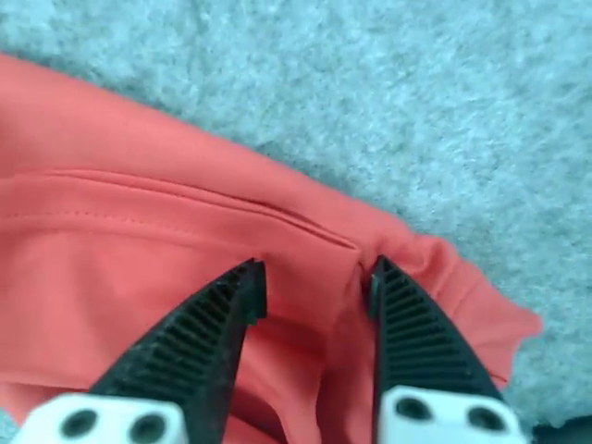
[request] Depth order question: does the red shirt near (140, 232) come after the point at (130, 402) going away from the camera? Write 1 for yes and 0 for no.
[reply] 1
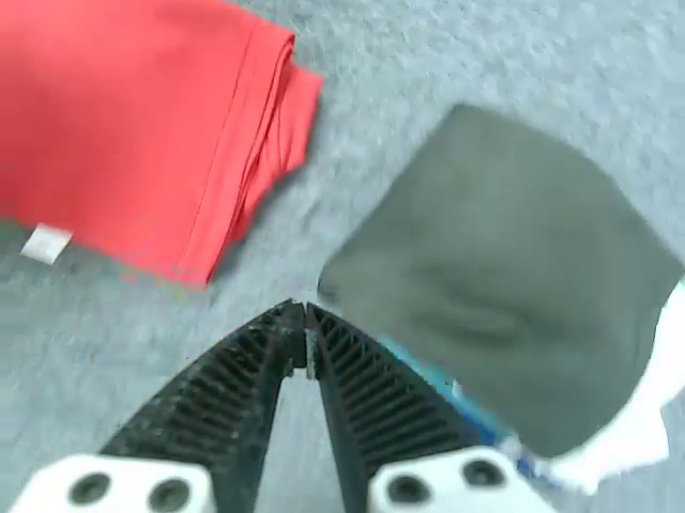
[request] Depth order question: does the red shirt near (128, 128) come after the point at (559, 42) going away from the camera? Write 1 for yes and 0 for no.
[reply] 0
